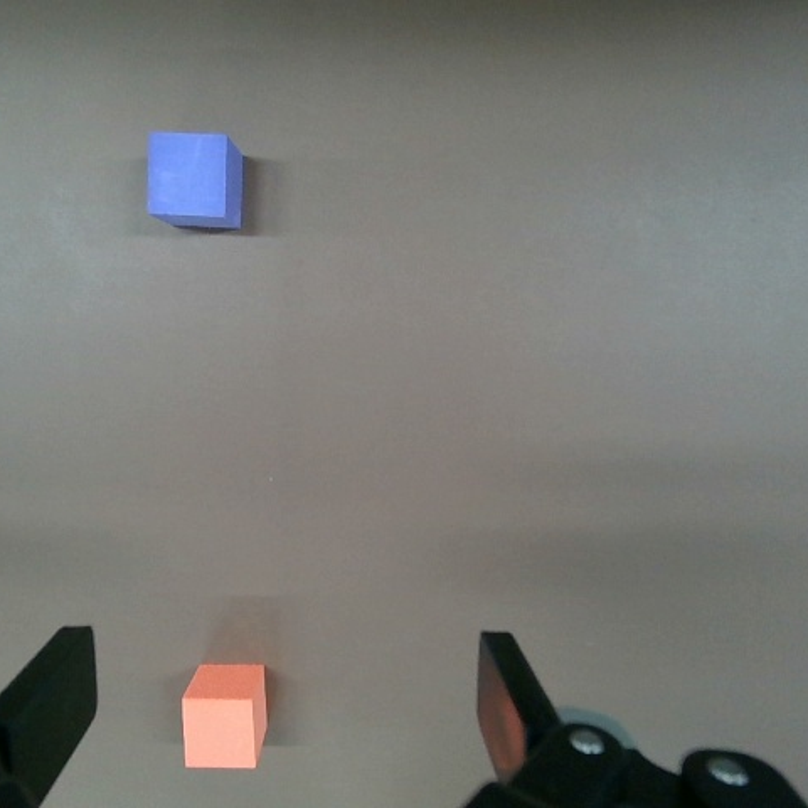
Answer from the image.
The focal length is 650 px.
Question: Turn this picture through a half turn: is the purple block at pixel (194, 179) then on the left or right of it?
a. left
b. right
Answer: b. right

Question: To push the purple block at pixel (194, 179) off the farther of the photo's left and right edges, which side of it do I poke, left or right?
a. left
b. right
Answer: a. left

